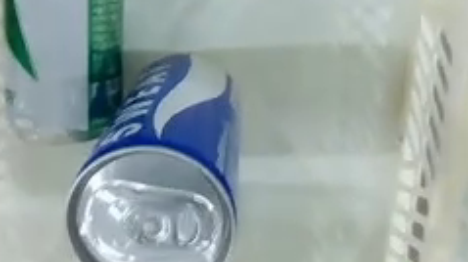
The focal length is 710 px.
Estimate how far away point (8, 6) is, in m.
0.285
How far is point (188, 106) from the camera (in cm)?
24.5
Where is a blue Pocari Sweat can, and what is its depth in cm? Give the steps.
Location: (151, 210)
Endpoints: (78, 174), (235, 180)
Size in pixels = √((235 - 78)² + (180 - 174)²) = 157 px
True size ≈ 4.7 cm
Distance from the camera = focal length · true size / size in pixels = 710 · 4.7 / 157 = 21.3 cm
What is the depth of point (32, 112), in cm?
29.9
